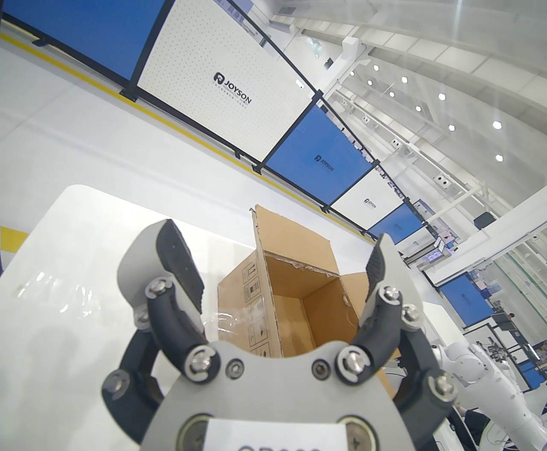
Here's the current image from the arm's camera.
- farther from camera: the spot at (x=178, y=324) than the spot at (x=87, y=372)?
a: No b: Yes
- a
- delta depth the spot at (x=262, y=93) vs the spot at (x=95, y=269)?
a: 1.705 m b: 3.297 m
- a
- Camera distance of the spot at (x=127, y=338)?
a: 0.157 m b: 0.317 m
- b
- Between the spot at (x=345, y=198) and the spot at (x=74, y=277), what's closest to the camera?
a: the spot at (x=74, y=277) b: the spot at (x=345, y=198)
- a
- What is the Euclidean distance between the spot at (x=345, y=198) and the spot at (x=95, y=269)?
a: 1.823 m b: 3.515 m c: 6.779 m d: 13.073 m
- b
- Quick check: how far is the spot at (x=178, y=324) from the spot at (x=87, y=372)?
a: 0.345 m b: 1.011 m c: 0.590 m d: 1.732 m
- a
